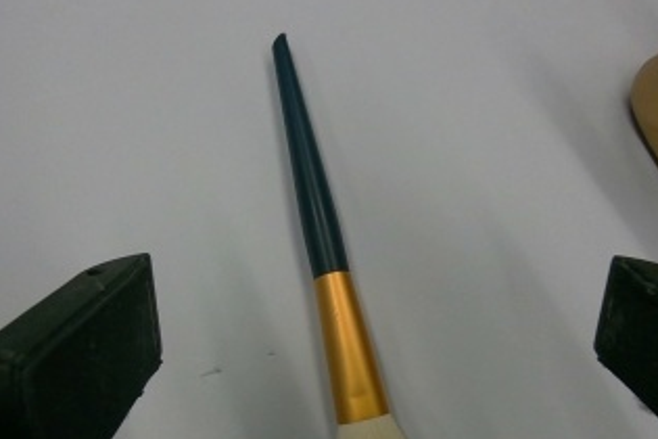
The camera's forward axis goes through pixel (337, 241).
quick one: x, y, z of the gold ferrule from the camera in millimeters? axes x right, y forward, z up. (6, 135, -45)
